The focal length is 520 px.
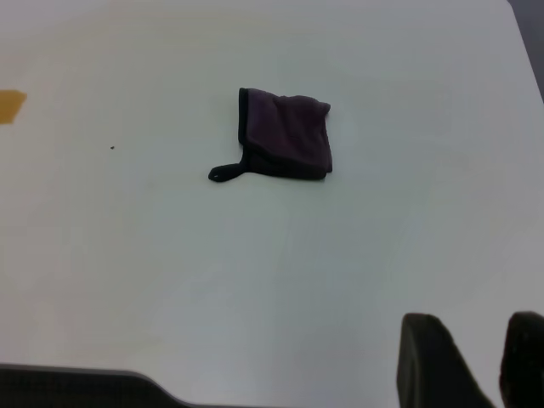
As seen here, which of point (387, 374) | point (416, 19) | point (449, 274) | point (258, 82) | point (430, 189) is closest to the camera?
point (387, 374)

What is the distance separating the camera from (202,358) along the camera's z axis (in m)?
0.465

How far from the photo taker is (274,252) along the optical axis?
0.527 m

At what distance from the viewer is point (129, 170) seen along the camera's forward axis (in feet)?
1.867

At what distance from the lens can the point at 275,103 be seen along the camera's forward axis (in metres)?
0.606

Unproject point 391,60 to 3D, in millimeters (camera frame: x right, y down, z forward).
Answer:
(164, -196, 688)

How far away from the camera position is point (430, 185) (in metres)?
0.584

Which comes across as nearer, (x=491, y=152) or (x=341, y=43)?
(x=491, y=152)

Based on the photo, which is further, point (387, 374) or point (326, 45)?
point (326, 45)

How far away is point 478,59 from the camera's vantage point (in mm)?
699

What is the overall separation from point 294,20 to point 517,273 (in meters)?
0.434

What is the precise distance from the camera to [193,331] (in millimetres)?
478

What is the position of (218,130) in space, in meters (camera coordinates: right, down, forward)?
(-0.058, -0.092, 0.607)

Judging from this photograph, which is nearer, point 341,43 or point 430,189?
point 430,189

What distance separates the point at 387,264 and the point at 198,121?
272mm

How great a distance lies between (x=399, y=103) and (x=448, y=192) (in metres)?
0.137

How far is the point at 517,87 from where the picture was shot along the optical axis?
67.6cm

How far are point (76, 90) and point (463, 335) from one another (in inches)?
19.98

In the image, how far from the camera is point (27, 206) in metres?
0.537

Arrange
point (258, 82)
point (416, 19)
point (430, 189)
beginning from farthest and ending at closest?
point (416, 19) → point (258, 82) → point (430, 189)

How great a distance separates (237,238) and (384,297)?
6.22 inches

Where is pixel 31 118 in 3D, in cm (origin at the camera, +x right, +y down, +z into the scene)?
(-27.1, -10.3, 59.9)

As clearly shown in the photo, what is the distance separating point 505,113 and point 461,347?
0.319 metres
